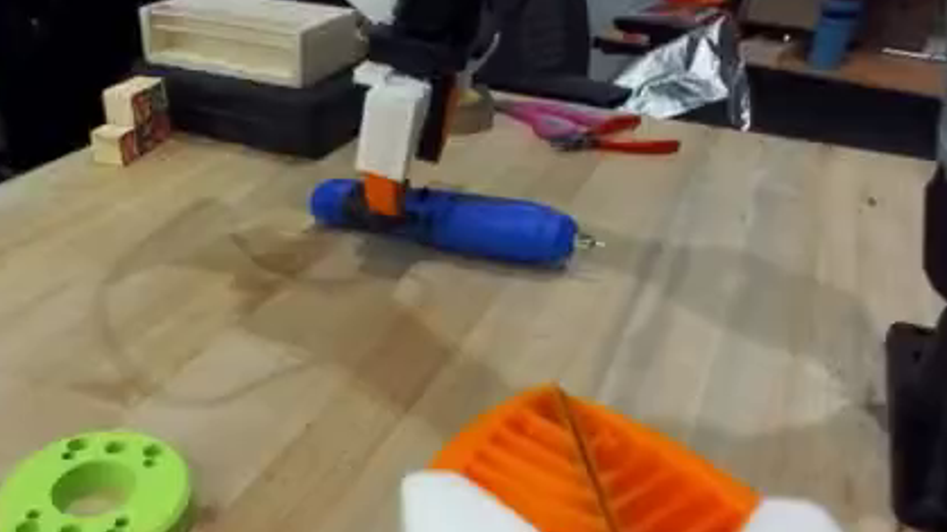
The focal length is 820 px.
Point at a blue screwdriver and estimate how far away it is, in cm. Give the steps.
Pixel: (488, 227)
Opposite edges: (310, 202), (597, 243)
Size in the image = √((597 - 310)² + (243 - 202)²) = 290 px
Physical size ≈ 22.9 cm
Distance from the camera = focal length × physical size / size in the image = 820 × 22.9 / 290 = 64.8 cm
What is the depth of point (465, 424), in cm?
45.8
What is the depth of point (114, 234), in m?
0.646
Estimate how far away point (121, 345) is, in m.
0.516
